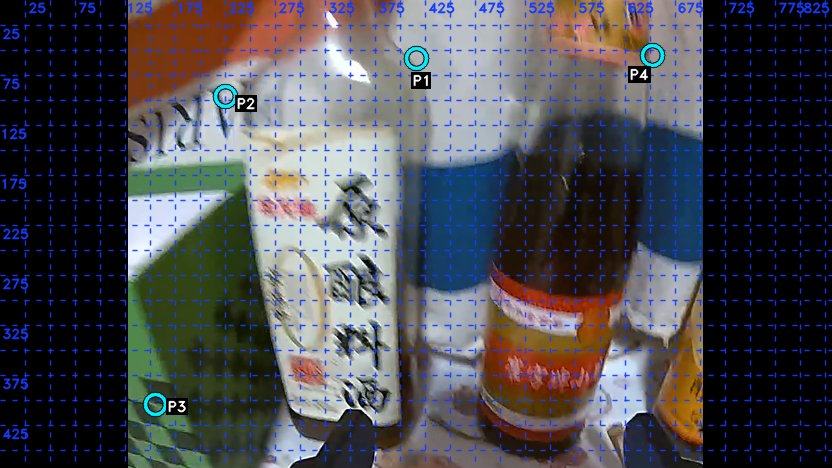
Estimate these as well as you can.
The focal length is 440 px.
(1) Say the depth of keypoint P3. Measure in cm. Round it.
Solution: 14 cm.
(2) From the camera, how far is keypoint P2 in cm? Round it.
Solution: 24 cm.
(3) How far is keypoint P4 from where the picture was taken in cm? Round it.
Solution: 17 cm.
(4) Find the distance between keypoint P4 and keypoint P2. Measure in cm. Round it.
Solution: 24 cm.
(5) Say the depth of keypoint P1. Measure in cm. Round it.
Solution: 17 cm.
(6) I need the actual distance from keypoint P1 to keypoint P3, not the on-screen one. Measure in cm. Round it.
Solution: 17 cm.
